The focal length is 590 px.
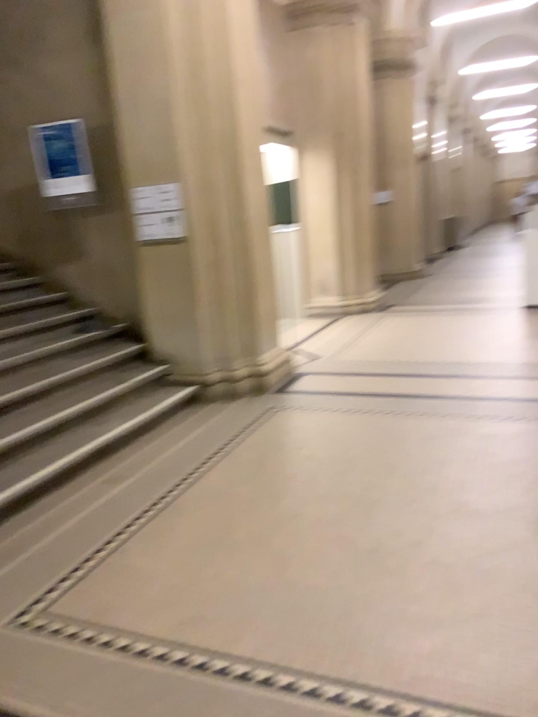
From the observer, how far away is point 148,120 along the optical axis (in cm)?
466

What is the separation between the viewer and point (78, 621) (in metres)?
2.31

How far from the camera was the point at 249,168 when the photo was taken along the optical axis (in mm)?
4961

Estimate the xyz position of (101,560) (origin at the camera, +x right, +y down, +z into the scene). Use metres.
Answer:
(-0.78, 0.94, 2.73)

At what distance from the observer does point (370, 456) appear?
144 inches

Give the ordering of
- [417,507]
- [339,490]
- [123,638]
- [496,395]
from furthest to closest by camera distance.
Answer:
[496,395]
[339,490]
[417,507]
[123,638]

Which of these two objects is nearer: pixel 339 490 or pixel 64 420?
pixel 339 490

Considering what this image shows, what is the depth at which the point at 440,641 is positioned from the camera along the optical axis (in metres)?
2.04

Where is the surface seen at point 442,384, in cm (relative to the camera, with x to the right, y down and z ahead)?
(143, 23, 491)

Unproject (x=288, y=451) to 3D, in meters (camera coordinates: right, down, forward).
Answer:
(0.12, 0.61, 3.83)

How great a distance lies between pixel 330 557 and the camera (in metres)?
2.59

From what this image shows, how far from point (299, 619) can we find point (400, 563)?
0.54 metres

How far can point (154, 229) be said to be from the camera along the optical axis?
4895mm

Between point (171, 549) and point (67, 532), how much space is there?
2.02 ft

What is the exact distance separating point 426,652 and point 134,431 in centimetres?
280

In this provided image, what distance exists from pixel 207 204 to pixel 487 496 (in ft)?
10.3

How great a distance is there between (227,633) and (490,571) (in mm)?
1085

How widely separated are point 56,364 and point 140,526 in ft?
7.12

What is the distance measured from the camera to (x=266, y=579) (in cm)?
247

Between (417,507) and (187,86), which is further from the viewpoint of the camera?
(187,86)

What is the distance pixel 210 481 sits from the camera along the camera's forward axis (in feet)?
11.4

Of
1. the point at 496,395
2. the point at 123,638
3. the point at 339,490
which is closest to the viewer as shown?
the point at 123,638

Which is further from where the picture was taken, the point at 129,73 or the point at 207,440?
the point at 129,73
